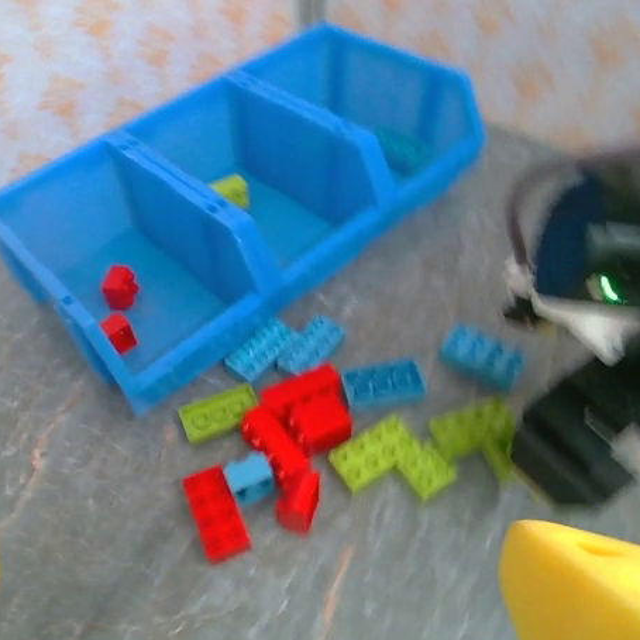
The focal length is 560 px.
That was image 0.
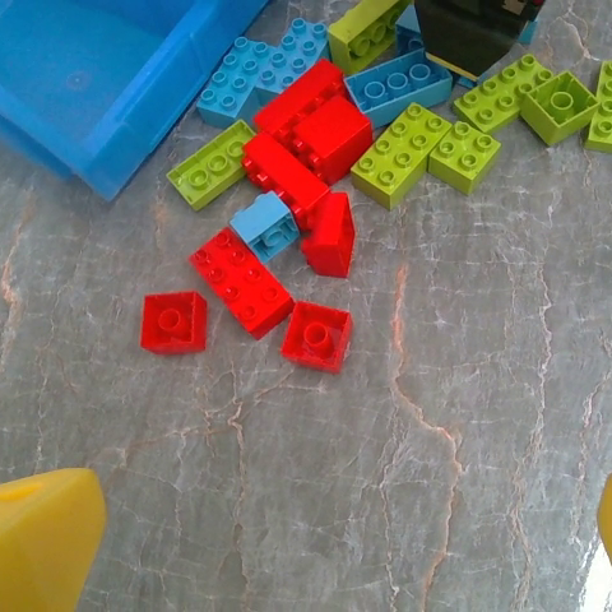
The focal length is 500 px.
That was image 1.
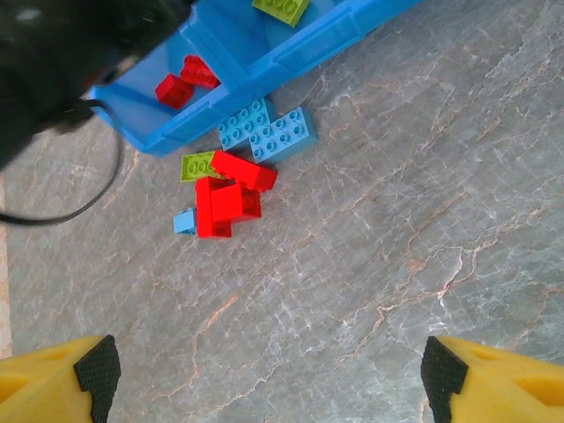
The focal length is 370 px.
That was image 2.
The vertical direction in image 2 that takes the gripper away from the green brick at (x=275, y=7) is down.
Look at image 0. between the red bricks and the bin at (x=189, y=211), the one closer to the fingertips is the red bricks.
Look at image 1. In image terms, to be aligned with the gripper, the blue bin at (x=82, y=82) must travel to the right.
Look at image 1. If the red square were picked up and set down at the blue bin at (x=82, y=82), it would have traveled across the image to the left.
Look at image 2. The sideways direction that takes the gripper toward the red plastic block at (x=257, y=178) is left.
